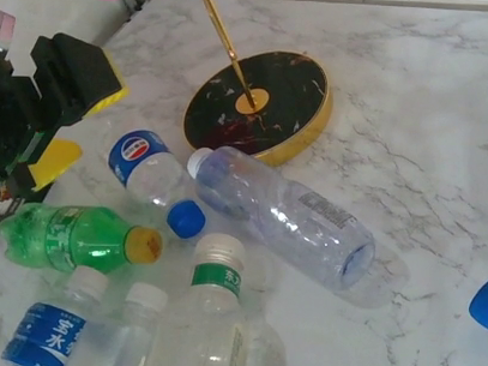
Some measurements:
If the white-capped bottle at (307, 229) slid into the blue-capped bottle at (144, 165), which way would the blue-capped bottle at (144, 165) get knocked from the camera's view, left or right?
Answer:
left
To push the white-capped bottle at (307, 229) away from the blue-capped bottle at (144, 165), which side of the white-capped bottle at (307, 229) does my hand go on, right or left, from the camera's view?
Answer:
left
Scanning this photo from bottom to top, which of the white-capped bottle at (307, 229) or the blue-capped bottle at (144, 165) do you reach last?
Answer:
the blue-capped bottle
